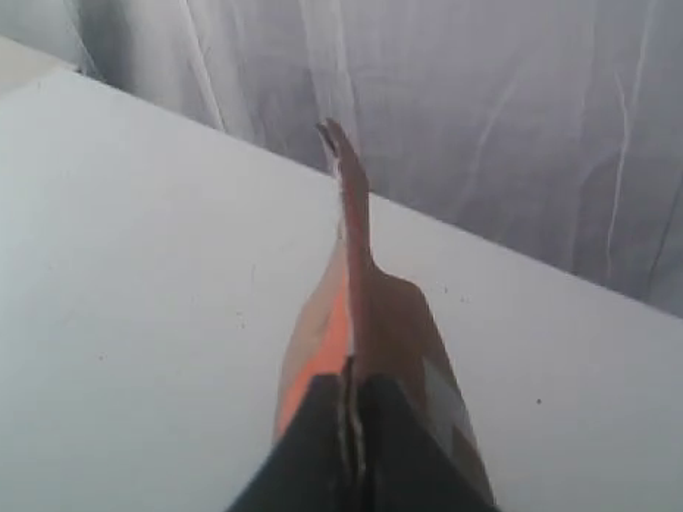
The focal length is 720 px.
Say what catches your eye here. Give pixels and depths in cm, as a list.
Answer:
- white curtain (532,63): 67.9 cm

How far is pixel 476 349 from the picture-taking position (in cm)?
61.7

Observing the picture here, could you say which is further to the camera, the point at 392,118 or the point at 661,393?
the point at 392,118

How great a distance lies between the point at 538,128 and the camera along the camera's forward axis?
2.363 ft

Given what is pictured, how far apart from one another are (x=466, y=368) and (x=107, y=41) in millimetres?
918

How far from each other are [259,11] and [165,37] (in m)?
0.250

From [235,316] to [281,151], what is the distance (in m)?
0.440

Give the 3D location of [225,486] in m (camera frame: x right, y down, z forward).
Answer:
(-0.087, 0.172, 0.547)

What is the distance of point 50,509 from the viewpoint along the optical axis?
1.770 ft

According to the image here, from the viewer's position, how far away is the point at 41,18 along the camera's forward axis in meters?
1.339

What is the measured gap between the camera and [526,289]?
66.5 centimetres

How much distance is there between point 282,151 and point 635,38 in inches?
22.37

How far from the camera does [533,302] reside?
0.652 meters

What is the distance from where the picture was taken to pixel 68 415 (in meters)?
0.602

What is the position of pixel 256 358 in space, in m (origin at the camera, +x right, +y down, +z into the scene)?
(-0.075, 0.090, 0.637)

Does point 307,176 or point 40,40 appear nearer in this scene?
point 307,176

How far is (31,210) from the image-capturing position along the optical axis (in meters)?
0.826

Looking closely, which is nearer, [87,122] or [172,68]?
[87,122]
